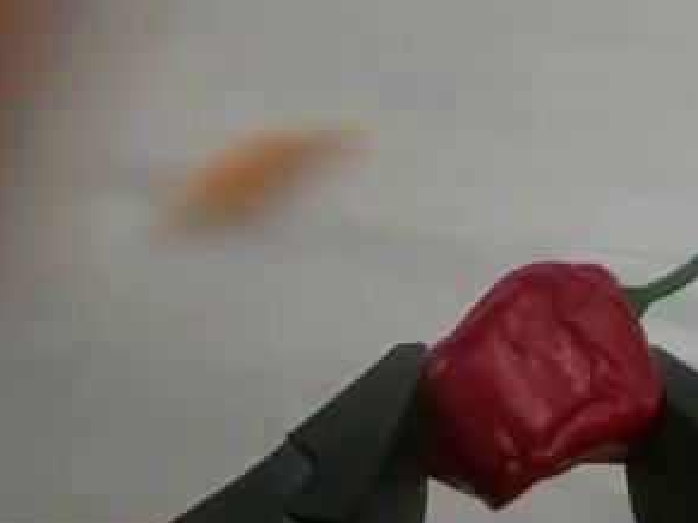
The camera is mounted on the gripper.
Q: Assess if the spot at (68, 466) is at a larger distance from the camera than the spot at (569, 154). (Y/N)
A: Y.
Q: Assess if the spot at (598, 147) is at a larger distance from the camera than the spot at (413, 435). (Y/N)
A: Y.
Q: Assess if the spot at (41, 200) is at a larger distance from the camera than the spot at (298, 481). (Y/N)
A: Y.
